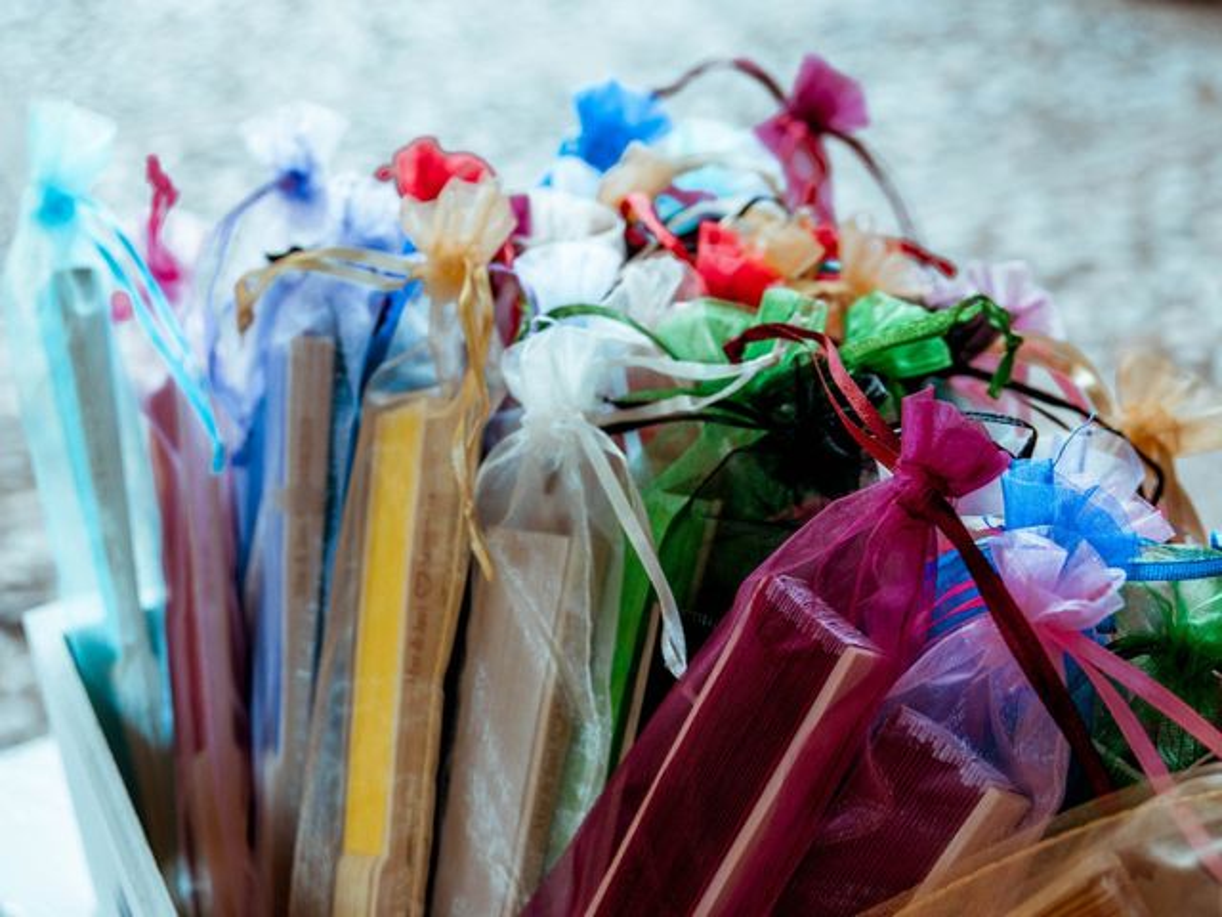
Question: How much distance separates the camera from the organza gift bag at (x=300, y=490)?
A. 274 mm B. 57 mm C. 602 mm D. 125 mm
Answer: C

